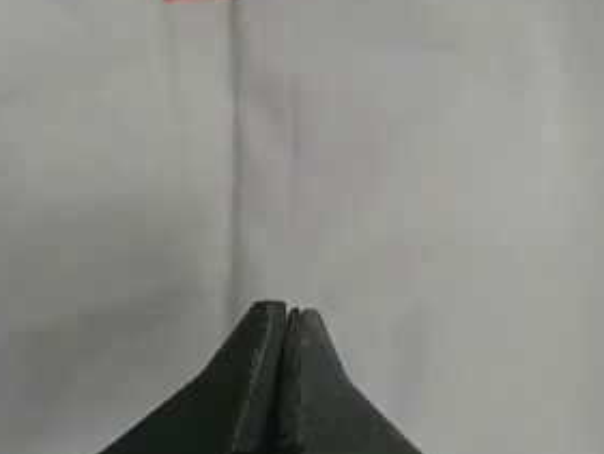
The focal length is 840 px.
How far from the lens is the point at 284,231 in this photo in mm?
187

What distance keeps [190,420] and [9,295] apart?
0.281 feet

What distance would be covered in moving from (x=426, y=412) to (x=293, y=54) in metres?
0.097

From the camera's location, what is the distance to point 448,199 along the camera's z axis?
202 millimetres

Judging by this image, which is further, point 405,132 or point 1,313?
point 405,132

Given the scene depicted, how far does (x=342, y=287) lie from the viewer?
0.197 metres

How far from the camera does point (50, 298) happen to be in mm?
170

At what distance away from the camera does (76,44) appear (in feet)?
0.522

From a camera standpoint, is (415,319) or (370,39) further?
(415,319)

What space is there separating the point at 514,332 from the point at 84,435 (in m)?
0.110

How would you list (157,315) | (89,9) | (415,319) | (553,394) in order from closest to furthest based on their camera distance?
(89,9) → (157,315) → (415,319) → (553,394)

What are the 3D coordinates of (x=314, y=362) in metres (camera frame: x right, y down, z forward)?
(0.002, 0.018, 0.112)

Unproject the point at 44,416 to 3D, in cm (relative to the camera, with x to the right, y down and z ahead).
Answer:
(-5.3, 3.9, 17.7)

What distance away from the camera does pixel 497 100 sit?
0.201 m

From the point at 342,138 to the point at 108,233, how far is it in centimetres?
5.6

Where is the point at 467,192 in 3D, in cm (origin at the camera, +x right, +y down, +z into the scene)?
(4.1, -0.9, 20.4)

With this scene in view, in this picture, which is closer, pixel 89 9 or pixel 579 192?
pixel 89 9

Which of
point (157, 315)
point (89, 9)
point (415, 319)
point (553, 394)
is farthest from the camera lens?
point (553, 394)

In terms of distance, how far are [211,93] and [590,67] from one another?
0.099 m

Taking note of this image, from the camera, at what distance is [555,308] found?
0.736 ft

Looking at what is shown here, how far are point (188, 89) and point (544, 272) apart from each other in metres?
0.107

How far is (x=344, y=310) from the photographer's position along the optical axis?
0.198 meters

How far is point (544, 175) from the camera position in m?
0.210
